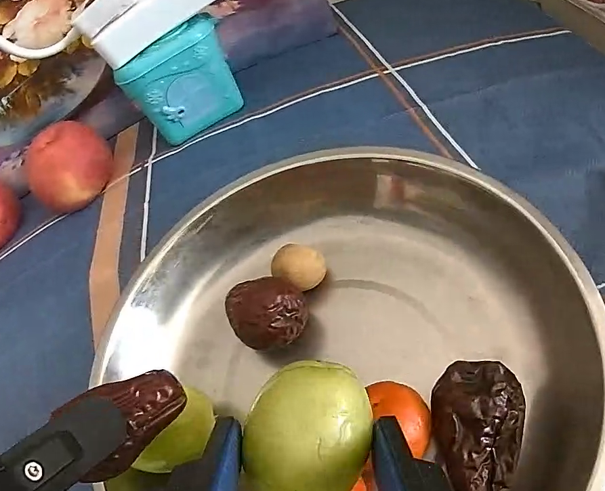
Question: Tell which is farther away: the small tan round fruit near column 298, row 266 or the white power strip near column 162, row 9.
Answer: the white power strip

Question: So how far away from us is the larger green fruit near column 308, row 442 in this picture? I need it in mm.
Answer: 98 millimetres

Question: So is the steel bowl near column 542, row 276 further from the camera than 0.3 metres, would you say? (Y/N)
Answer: N

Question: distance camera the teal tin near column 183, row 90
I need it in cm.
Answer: 28.1 centimetres

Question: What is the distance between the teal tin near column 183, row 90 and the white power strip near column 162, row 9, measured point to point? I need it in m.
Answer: 0.065 metres

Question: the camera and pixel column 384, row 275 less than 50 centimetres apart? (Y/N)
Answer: Y

